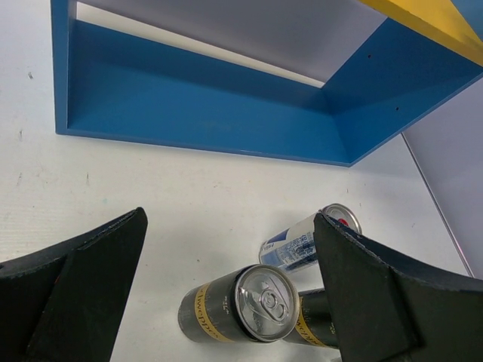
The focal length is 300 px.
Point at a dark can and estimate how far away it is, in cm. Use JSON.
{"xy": [250, 305], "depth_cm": 21.1}
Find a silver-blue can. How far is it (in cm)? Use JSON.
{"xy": [289, 252], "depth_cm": 35.3}
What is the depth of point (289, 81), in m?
0.620
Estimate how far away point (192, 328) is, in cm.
28.4
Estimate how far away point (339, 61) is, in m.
0.673
